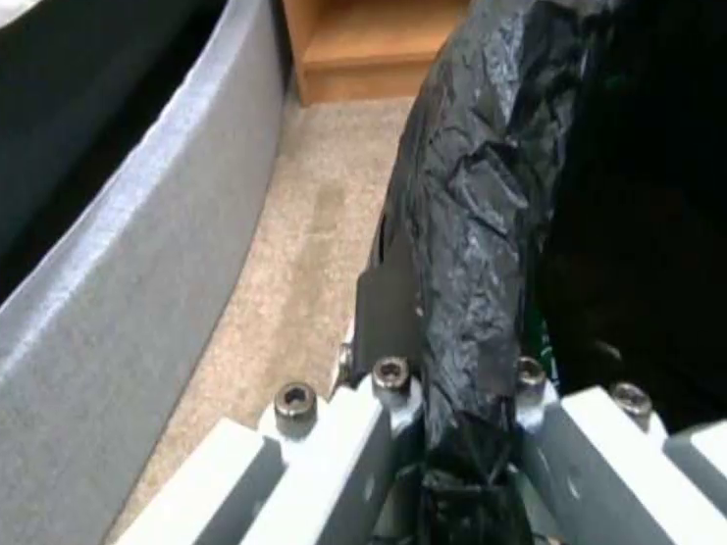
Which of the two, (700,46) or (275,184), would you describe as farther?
(275,184)

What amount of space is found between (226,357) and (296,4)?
49.1 cm

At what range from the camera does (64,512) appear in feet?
1.386

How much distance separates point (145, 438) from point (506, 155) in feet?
1.638

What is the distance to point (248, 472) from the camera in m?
0.079

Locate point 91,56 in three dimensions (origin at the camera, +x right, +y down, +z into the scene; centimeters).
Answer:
(-26.3, -15.8, 47.0)

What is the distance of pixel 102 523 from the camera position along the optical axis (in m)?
0.462

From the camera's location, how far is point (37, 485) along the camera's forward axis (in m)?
0.397

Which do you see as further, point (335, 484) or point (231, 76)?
point (231, 76)

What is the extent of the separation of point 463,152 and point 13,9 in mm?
419

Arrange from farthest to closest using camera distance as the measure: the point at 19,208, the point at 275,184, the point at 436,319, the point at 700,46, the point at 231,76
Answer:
the point at 275,184, the point at 231,76, the point at 19,208, the point at 700,46, the point at 436,319

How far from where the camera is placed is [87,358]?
42.8 centimetres

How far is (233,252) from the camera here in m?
0.641

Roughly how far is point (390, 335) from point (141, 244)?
1.416 ft

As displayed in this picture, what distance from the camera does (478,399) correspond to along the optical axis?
90 millimetres

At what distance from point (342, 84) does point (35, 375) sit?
62.7 cm

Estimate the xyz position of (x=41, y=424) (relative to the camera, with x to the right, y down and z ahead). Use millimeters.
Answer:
(-257, 92, 394)

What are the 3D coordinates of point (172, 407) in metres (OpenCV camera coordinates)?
(-0.211, 0.112, 0.540)

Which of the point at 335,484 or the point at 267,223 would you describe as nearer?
the point at 335,484

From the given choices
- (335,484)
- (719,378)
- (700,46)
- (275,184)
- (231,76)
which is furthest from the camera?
(275,184)

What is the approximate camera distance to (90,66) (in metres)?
0.471

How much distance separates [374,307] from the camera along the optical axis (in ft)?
0.373

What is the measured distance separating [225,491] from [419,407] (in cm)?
3.9
